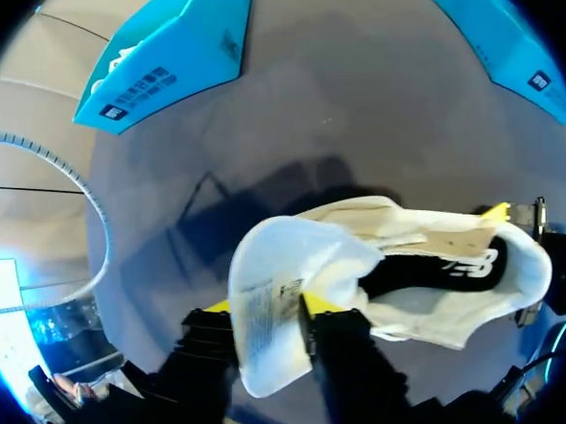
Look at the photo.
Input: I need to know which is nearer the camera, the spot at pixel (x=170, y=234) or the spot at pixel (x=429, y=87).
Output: The spot at pixel (x=429, y=87).
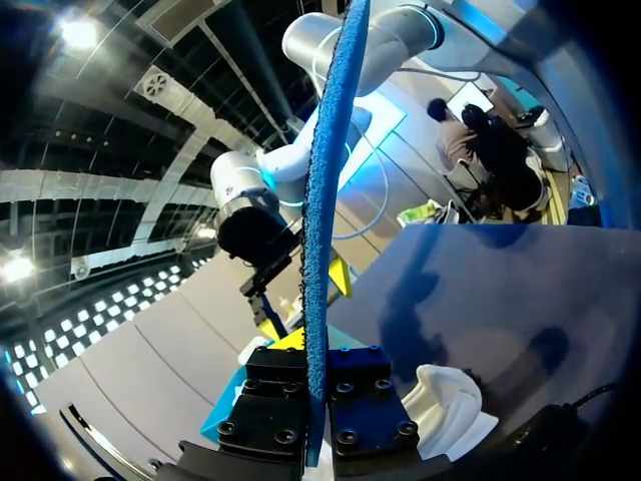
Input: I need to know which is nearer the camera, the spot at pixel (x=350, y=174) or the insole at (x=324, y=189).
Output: The insole at (x=324, y=189).
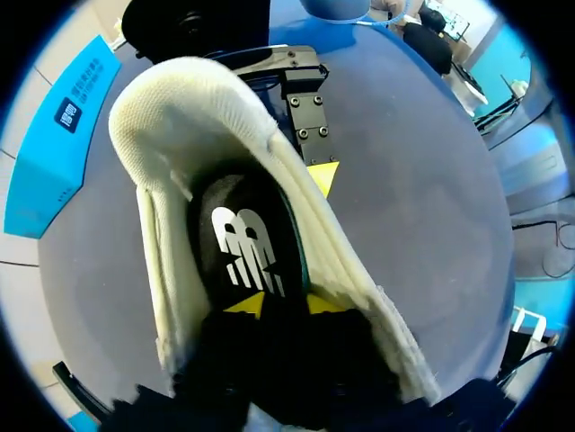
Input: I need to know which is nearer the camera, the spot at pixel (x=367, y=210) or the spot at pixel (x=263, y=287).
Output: The spot at pixel (x=263, y=287).
